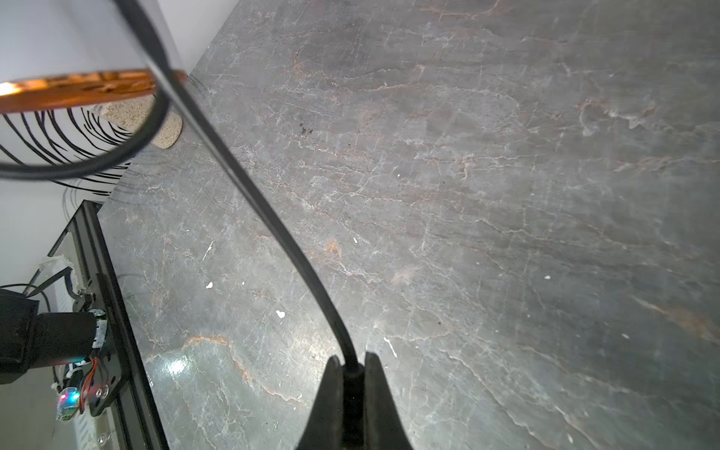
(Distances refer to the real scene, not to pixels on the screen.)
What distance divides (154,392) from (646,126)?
1.730ft

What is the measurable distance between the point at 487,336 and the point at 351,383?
142 mm

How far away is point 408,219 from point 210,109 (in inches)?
15.27

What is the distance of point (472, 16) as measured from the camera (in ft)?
0.837

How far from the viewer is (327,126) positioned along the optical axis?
0.299 m

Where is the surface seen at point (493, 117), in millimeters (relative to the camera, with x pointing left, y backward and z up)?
(-123, -220, 86)

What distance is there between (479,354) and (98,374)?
1.551 feet

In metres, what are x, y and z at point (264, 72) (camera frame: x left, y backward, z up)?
(0.134, -0.384, 0.216)

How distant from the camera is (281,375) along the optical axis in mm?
240

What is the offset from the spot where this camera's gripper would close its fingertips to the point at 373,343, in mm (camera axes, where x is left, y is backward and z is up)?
(-17, -117, -43)

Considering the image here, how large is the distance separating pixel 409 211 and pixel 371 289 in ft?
0.244

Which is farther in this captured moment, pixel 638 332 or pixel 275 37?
pixel 275 37

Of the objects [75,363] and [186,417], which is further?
[75,363]

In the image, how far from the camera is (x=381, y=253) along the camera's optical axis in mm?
230

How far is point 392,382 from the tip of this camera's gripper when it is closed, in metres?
0.126

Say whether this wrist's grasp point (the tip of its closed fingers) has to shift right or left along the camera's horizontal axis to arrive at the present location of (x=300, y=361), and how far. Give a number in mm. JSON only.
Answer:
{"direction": "left", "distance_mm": 49}

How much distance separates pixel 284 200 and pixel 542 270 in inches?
9.94

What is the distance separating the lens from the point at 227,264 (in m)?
0.310

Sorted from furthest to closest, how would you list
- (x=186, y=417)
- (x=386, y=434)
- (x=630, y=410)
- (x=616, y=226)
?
(x=186, y=417) > (x=616, y=226) > (x=630, y=410) > (x=386, y=434)

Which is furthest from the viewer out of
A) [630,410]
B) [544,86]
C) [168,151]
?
[168,151]

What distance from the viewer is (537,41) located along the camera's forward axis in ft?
0.725

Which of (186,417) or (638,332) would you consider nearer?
(638,332)

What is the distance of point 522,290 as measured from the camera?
0.588 ft

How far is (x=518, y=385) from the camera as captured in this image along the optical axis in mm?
166

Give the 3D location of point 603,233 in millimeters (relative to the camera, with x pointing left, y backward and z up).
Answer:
(-168, -169, -6)

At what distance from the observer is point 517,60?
0.735ft

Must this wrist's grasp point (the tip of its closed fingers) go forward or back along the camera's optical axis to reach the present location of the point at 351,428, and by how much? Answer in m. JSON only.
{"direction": "back", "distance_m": 0.021}
